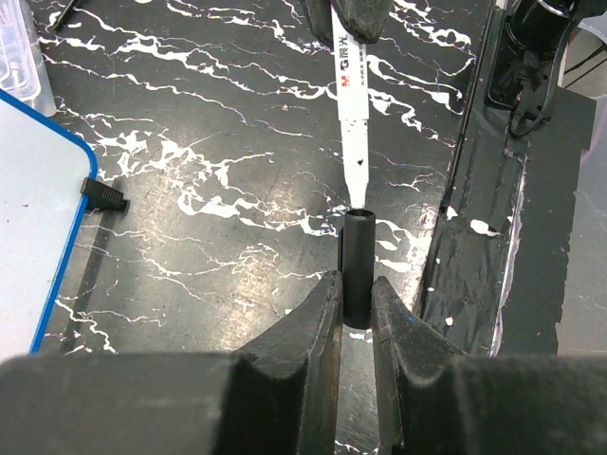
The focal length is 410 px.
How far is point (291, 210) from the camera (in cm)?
35.1
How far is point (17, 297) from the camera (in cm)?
26.5
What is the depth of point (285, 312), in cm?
32.6
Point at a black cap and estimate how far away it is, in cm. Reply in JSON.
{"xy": [358, 270], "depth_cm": 13.9}
